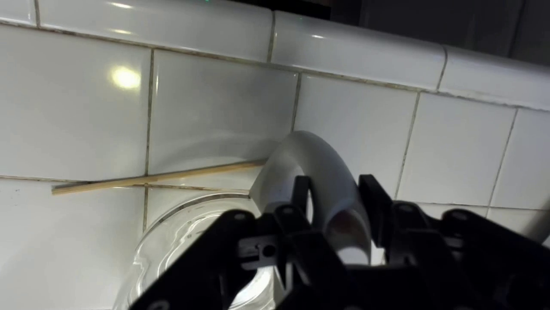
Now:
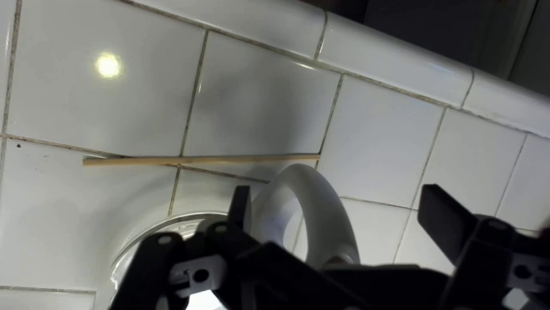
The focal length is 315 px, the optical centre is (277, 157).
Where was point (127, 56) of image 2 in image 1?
[77, 86]
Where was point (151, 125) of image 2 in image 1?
[111, 149]
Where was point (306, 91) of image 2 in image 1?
[264, 95]
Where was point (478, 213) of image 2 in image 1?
[472, 197]
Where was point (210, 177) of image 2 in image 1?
[179, 192]
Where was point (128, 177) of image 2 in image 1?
[98, 200]
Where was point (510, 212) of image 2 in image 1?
[509, 193]
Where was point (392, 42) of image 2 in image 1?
[350, 33]
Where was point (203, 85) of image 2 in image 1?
[157, 104]
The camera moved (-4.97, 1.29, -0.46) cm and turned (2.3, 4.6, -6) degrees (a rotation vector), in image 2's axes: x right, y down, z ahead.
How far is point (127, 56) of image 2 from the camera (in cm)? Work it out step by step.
Match in image 1: (77, 86)
Lens distortion: small
With the camera's turn undone = (77, 86) rotated by (-2.3, -4.6, 6) degrees = (50, 73)
Parallax in x = 50 - 127 = -77 px
Pixels from centre = 50 - 277 = -227 px
Depth = (focal length * move right - pixels from centre * move ahead) / parallax = (315 * (-4.97) - (-227) * (-0.46)) / (-77) = (-1565.55 - 104.42) / (-77) = -1669.97 / (-77) = 21.7 cm
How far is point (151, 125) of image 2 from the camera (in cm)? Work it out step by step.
Match in image 1: (111, 149)
Lens distortion: small
With the camera's turn undone = (111, 149) rotated by (-2.3, -4.6, 6) degrees = (79, 142)
Parallax in x = 79 - 151 = -72 px
Pixels from centre = 79 - 277 = -198 px
Depth = (focal length * move right - pixels from centre * move ahead) / parallax = (315 * (-4.97) - (-198) * (-0.46)) / (-72) = (-1565.55 - 91.08) / (-72) = -1656.63 / (-72) = 23.0 cm
